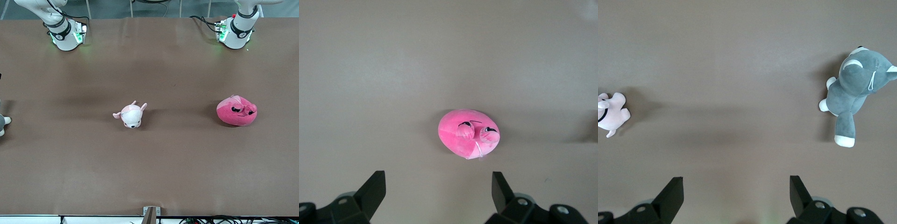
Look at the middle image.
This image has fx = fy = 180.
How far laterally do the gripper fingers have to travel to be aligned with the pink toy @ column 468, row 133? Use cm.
right 5.7 centimetres
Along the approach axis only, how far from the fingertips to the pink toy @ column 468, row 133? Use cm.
29.1 centimetres
